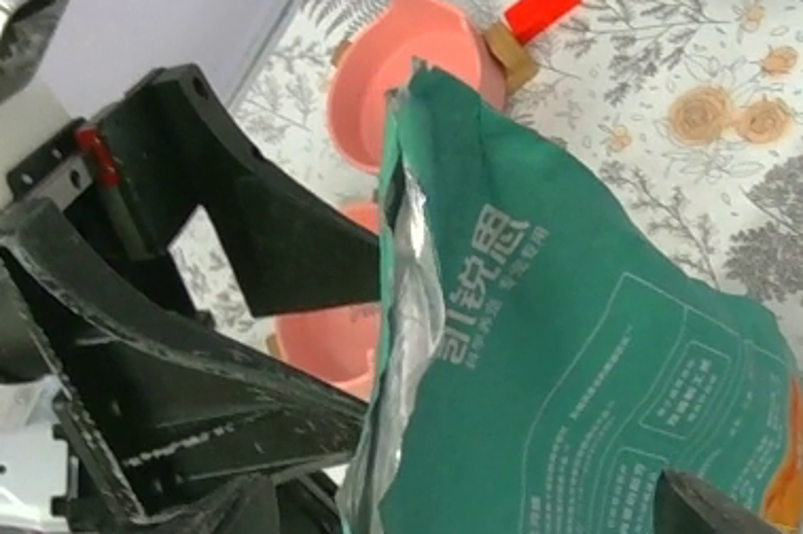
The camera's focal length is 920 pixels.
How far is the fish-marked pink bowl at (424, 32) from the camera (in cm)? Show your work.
Actual span ≈ 11.9 cm
Edges: (327, 106), (475, 28)
Apparent span = √((475 − 327)² + (106 − 28)²) = 167 px
Depth = focal length × actual span / apparent span = 920 × 11.9 / 167 = 65.6 cm
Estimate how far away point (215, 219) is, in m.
0.350
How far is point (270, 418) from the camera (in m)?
0.273
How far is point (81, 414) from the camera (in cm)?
25.7
